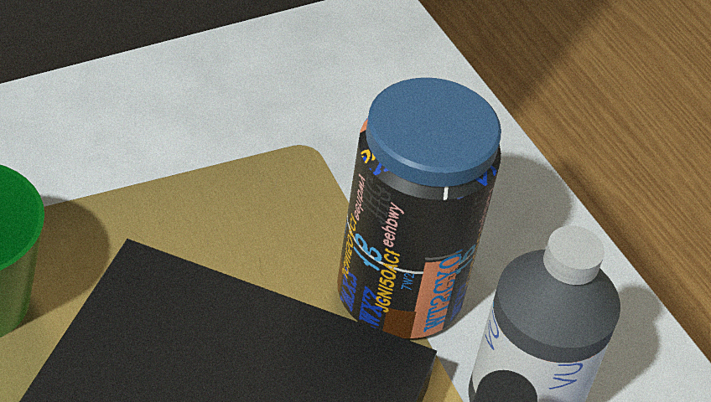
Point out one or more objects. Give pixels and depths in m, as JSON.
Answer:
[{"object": "jar", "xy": [417, 205], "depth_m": 0.750}]

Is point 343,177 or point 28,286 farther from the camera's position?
point 343,177

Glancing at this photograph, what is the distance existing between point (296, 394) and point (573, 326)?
15.8cm

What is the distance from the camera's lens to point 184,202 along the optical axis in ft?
2.96

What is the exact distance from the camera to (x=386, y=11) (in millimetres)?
1055

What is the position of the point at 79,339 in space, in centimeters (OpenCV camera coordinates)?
(-15.5, 7.8, 77.2)

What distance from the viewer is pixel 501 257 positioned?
90.0 centimetres

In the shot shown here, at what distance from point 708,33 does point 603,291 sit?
1.55 meters

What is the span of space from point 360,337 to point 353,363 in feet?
0.06

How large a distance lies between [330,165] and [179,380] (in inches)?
9.12

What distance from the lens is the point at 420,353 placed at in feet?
2.60

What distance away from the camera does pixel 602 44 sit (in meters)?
2.15

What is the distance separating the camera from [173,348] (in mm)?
775

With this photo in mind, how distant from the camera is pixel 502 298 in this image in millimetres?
748

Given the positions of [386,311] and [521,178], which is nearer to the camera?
[386,311]

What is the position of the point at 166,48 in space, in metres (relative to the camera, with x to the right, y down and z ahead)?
(-0.137, -0.111, 1.001)

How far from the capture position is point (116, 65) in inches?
38.70

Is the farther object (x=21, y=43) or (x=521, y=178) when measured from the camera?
(x=21, y=43)
